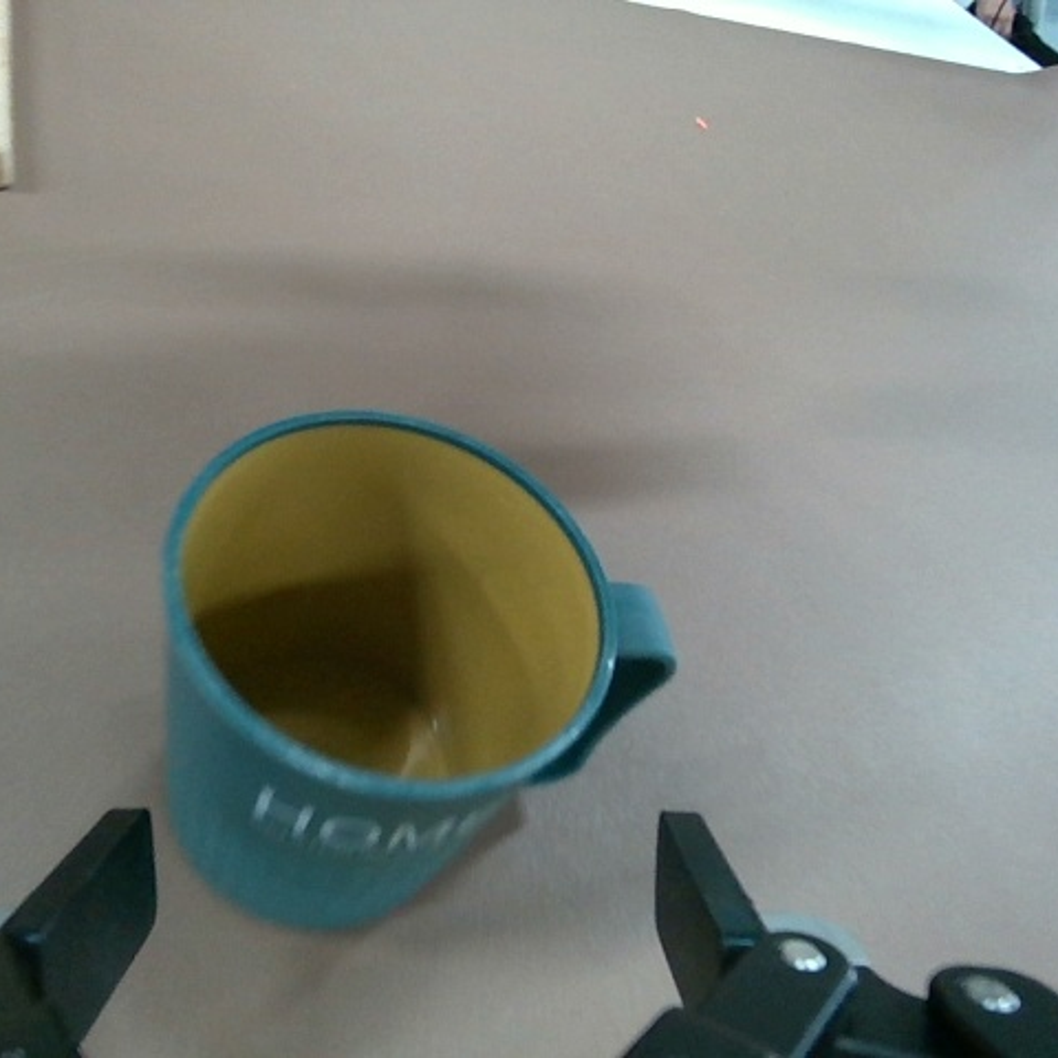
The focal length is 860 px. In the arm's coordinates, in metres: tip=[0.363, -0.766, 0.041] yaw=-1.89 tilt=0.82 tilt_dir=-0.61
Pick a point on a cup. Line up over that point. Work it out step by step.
Cup: at (404, 644)
Where the gripper would land: (405, 861)
Offset right in the picture ≈ 0.004 m
Offset up in the picture ≈ 0.065 m
Picture right, in the arm's axes = (cos(yaw), sin(yaw)) = (cos(-1.89), sin(-1.89)) = (-0.314, -0.949)
Picture up, in the arm's axes = (-sin(yaw), cos(yaw)) = (0.949, -0.314)
Move = offset right * picture right + offset up * picture up = 0.004 * (-0.314, -0.949) + 0.065 * (0.949, -0.314) = (0.060, -0.024) m
Goal = tip + move = (0.363, -0.766) + (0.060, -0.024) = (0.423, -0.790) m
Length of the move = sqrt(0.060^2 + (-0.024)^2) = 0.065 m
Lined up before the move (within 0.02 m)? 0.065 >= 0.02, so no
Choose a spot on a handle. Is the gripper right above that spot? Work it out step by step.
Handle: at (644, 662)
Where the gripper would land: (405, 861)
Offset right in the picture ≈ 0.045 m
Offset up in the picture ≈ 0.037 m
Picture right, in the arm's axes = (cos(yaw), sin(yaw)) = (cos(-1.89), sin(-1.89)) = (-0.314, -0.949)
Picture up, in the arm's axes = (-sin(yaw), cos(yaw)) = (0.949, -0.314)
Move = offset right * picture right + offset up * picture up = 0.045 * (-0.314, -0.949) + 0.037 * (0.949, -0.314) = (0.021, -0.054) m
Goal = tip + move = (0.363, -0.766) + (0.021, -0.054) = (0.384, -0.820) m
Length of the move = sqrt(0.021^2 + (-0.054)^2) = 0.058 m
Lined up (within 0.02 m)? 0.058 >= 0.02, so no
